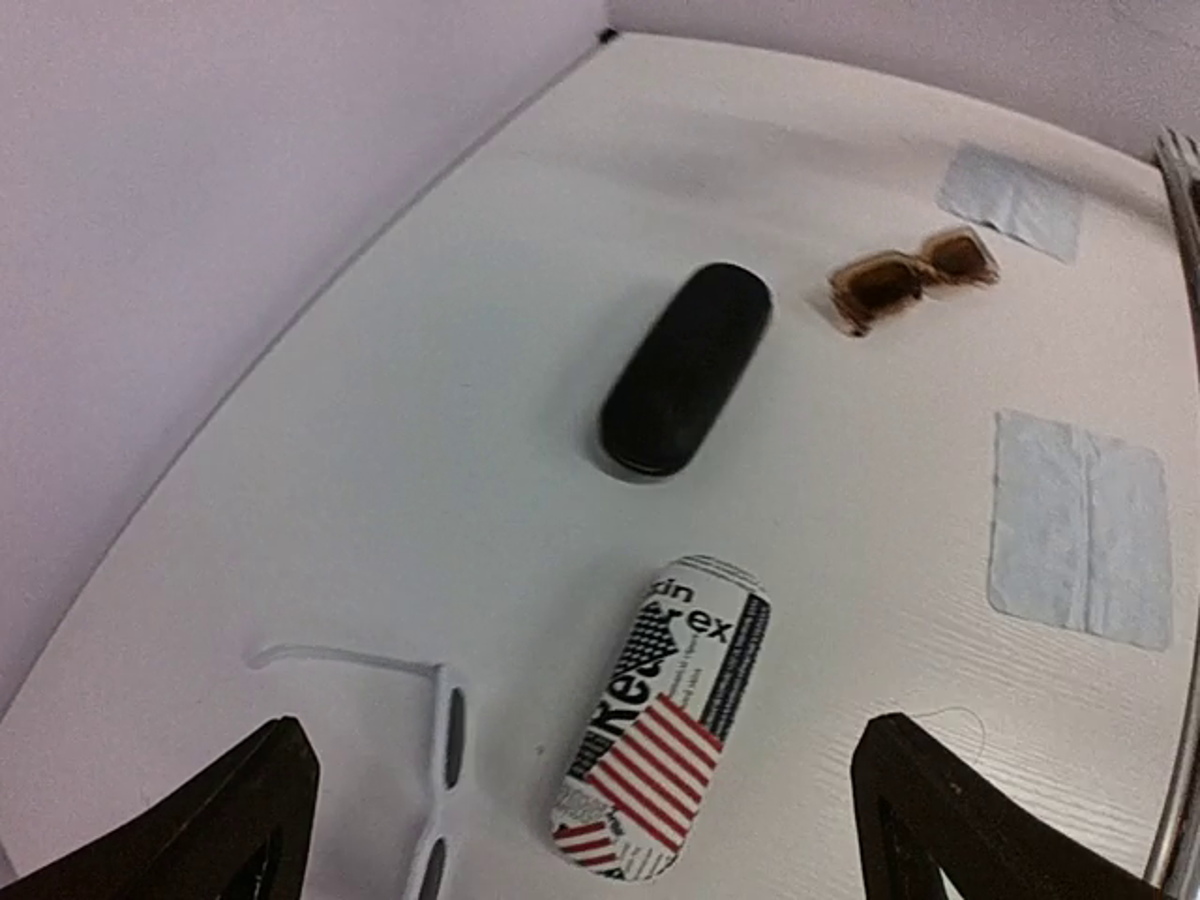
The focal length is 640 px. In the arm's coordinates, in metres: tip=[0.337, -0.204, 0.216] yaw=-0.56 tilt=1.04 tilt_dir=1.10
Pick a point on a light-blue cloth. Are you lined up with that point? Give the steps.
Light-blue cloth: pixel (1080, 539)
Spot straight below the gripper: (650, 799)
Error right in the picture ≈ 0.258 m
Error up in the picture ≈ 0.106 m
Picture right, in the arm's axes = (cos(yaw), sin(yaw)) = (cos(-0.56), sin(-0.56)) = (0.847, -0.531)
Picture up, in the arm's axes = (-sin(yaw), cos(yaw)) = (0.531, 0.847)
Move = error right · picture right + error up · picture up = 0.258 · (0.847, -0.531) + 0.106 · (0.531, 0.847) = (0.275, -0.047) m
New position = tip + move = (0.337, -0.204) + (0.275, -0.047) = (0.612, -0.251) m
Distance to move = √(0.275² + (-0.047)²) = 0.279 m
Lined up (within 0.02 m)? 0.279 ≥ 0.02, so no
